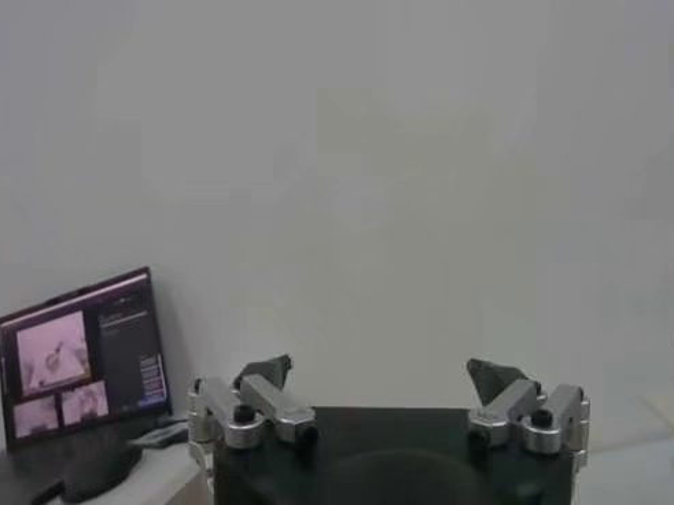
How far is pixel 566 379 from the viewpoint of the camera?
0.623 m

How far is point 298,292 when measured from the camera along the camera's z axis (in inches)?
28.87

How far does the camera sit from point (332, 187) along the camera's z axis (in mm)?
713

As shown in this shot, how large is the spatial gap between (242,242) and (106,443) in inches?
13.47

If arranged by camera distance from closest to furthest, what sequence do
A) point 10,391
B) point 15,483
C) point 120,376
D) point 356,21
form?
point 15,483 → point 356,21 → point 120,376 → point 10,391

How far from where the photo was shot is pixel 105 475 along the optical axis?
0.488 m

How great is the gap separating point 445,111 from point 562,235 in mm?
245

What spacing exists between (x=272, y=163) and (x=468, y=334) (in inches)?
16.06

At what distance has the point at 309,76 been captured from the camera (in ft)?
2.358

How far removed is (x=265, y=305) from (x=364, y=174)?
0.266 meters

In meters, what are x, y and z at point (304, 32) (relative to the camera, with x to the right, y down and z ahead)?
(-0.052, -0.349, 0.720)

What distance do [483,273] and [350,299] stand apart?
8.13 inches

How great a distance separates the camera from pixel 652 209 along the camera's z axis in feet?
1.910

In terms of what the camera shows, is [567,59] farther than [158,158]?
No

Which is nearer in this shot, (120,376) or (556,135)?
(556,135)

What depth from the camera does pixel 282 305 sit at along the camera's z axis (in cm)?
74.2

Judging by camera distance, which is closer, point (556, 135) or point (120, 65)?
point (556, 135)

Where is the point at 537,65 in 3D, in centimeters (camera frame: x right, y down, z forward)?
(28.3, -26.4, 62.0)

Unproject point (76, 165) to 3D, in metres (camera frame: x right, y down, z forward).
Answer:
(-0.474, -0.159, 0.847)

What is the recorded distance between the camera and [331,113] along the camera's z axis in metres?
0.710

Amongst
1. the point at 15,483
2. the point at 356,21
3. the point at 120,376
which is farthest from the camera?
the point at 120,376

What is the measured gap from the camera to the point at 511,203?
2.091ft

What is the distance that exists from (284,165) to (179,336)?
34.8cm
